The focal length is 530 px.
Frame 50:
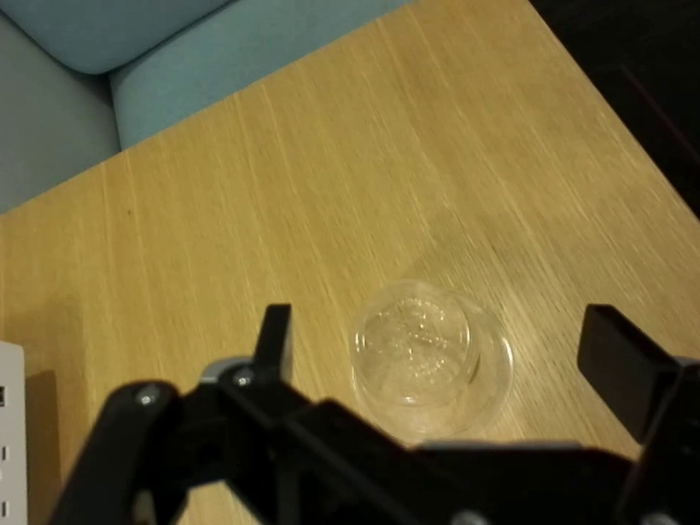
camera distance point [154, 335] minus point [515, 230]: 0.051 m
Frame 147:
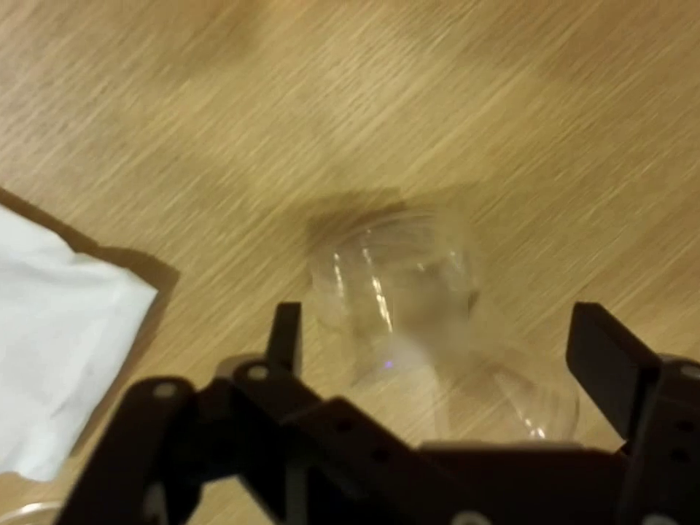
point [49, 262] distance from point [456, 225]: 0.163 m
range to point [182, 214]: 0.207 m
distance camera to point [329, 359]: 0.241 m
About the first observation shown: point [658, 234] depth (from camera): 0.305 m
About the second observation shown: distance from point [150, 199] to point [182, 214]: 0.013 m
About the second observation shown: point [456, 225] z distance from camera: 0.236 m
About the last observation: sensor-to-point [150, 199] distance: 0.202 m
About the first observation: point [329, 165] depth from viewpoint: 0.387 m
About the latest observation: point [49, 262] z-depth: 0.189 m
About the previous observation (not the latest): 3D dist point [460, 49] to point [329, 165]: 0.126 m
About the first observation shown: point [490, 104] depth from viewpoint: 0.366 m
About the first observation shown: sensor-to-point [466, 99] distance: 0.372 m
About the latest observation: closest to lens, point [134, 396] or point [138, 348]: point [134, 396]
